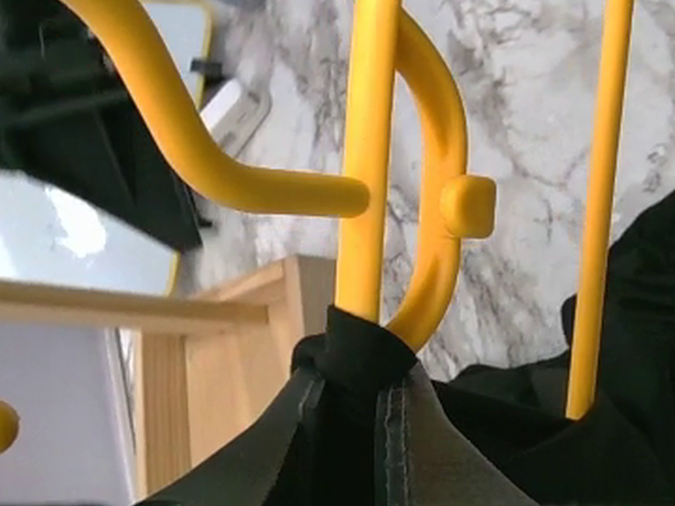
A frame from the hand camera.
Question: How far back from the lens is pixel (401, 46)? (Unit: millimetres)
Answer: around 130 mm

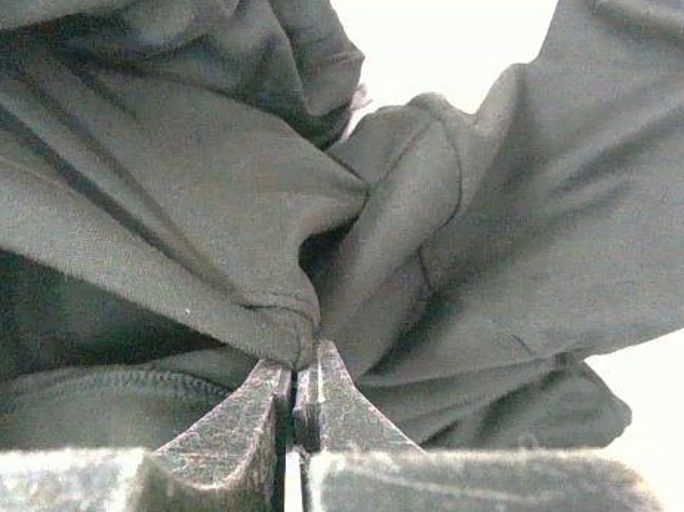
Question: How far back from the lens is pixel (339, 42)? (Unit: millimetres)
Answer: around 249 mm

